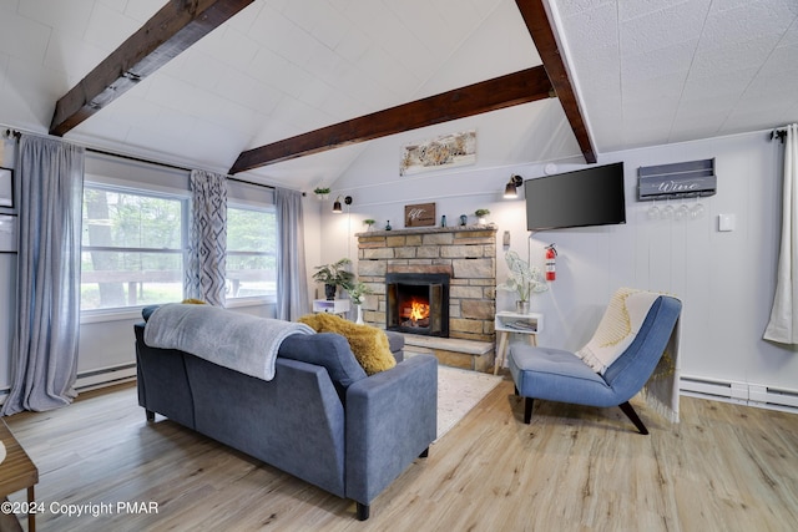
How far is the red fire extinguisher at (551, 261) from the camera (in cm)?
369.5
